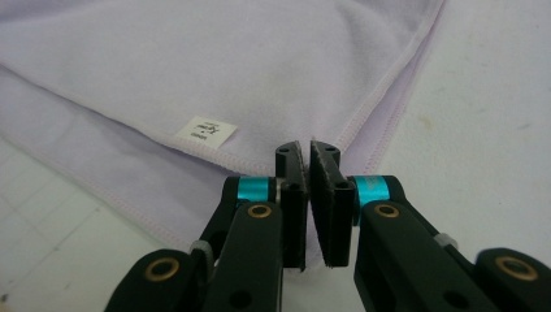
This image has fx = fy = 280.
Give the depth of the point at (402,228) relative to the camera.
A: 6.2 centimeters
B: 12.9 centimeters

A

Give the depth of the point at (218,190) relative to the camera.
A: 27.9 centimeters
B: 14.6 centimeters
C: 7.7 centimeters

B

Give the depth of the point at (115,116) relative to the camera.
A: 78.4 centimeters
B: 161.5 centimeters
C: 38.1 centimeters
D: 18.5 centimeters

D

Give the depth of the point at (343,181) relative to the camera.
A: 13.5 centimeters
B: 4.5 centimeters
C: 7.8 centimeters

C

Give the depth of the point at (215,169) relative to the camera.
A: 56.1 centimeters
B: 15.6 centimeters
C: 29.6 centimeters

B

